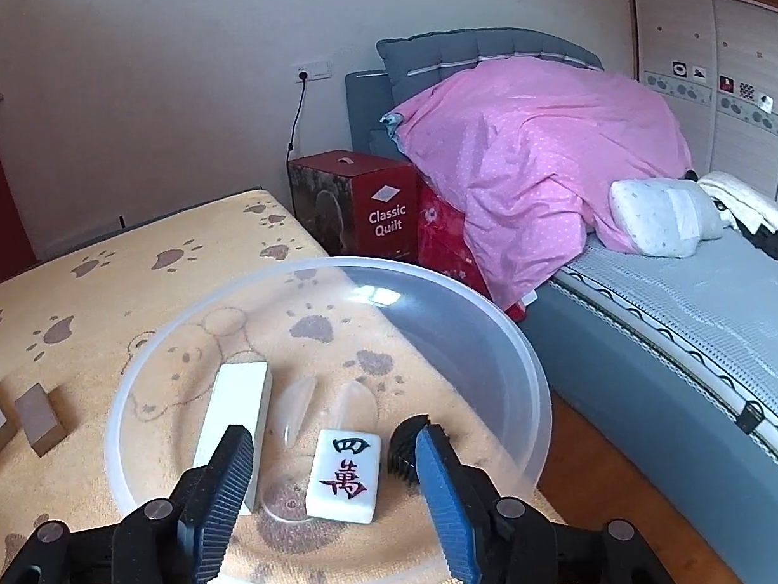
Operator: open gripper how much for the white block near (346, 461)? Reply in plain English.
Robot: A gripper closing on the white block near (346, 461) needs an opening of about 29 mm.
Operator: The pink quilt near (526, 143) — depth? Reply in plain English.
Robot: The pink quilt lies at roughly 892 mm from the camera.
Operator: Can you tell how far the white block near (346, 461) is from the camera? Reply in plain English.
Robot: The white block near (346, 461) sits 165 mm from the camera.
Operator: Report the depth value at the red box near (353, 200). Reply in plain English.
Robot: Measured from the camera, the red box near (353, 200) is 1280 mm away.
